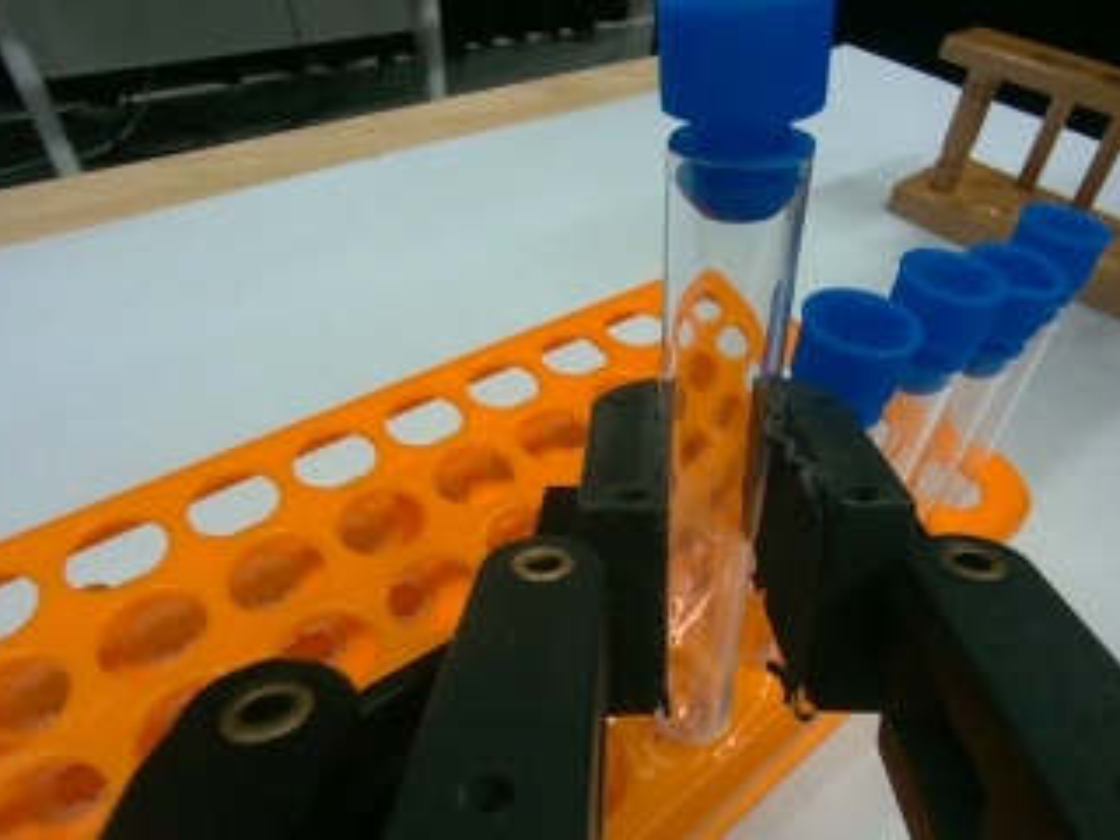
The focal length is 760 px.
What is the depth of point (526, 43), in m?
2.321
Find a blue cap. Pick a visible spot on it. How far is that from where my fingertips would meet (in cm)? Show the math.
Where the fingertips would meet: pixel (705, 472), depth ~ 11.4 cm
Blue cap: pixel (859, 341), depth ~ 9.1 cm
Ahead = object depth - fingertip depth = 9.1 - 11.4 = -2.3 cm
Right of the fingertips ~ 1.6 cm
Down from the fingertips ~ -1.7 cm
Straight-line distance = sqrt(ahead**2 + right**2 + down**2) = sqrt((-2.3)**2 + 1.6**2 + (-1.7)**2) = 3.3 cm
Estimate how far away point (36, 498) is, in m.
0.215
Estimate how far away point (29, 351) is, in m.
0.260
